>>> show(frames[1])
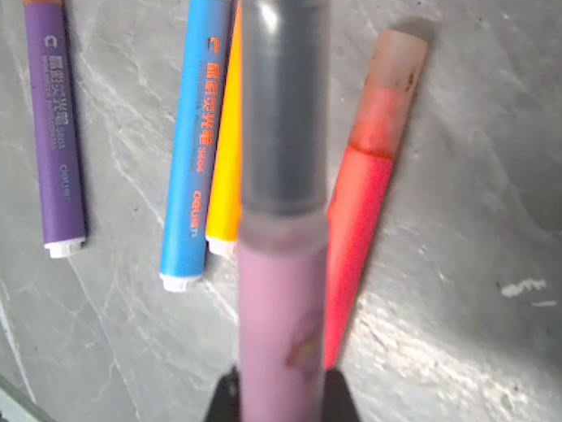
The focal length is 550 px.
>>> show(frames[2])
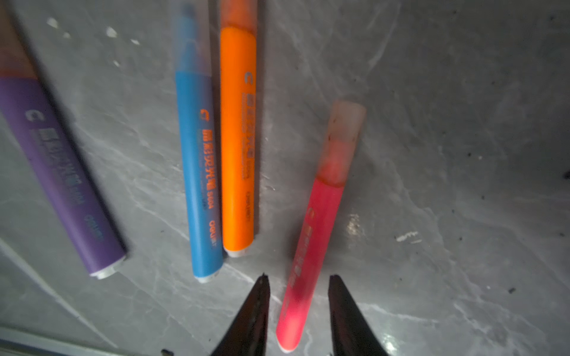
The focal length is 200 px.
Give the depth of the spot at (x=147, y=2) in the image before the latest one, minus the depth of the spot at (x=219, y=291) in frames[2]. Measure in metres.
0.085m
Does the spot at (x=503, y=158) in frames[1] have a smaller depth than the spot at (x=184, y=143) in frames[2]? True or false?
false
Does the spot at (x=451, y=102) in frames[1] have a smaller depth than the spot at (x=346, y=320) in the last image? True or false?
false
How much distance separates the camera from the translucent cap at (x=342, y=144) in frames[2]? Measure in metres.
roughly 0.091m
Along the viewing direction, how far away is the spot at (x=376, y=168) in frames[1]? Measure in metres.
roughly 0.166m
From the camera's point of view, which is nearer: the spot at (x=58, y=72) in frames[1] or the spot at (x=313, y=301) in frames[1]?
the spot at (x=313, y=301) in frames[1]
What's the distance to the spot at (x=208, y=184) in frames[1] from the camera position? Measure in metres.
roughly 0.194m
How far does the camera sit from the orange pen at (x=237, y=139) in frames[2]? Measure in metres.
roughly 0.090m
